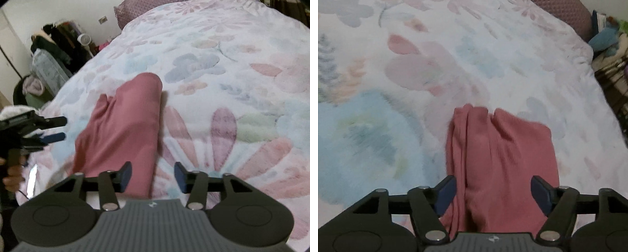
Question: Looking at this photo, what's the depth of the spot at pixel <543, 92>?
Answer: 59.5 cm

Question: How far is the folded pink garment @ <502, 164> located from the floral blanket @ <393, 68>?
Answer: 22.9 cm

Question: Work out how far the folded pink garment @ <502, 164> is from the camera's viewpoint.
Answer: 25.3 cm

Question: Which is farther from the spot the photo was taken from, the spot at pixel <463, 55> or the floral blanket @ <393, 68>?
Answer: the spot at pixel <463, 55>

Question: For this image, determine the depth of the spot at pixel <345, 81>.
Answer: 23.0 cm

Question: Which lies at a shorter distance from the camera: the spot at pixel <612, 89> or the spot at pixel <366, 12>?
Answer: the spot at pixel <366, 12>

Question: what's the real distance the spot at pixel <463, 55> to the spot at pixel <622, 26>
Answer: 228.6 cm

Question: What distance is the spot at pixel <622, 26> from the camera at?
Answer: 154.7 cm

